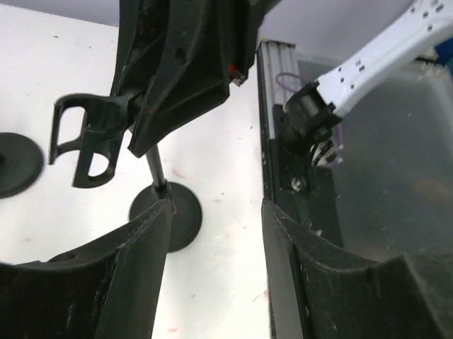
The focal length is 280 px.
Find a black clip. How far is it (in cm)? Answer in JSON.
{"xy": [107, 119], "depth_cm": 17.1}
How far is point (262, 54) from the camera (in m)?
0.680
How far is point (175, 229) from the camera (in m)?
0.435
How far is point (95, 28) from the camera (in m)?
0.594
